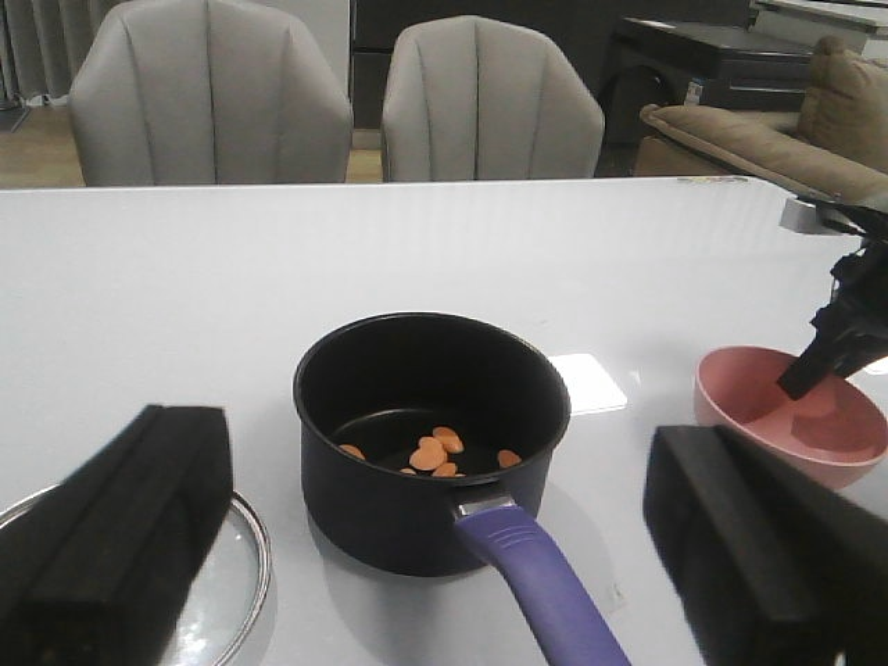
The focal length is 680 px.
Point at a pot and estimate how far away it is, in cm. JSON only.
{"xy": [390, 378], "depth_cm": 50.9}
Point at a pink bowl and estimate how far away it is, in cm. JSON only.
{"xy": [830, 433], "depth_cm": 50.4}
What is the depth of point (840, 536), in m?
0.075
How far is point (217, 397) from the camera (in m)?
0.523
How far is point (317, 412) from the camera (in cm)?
46.1
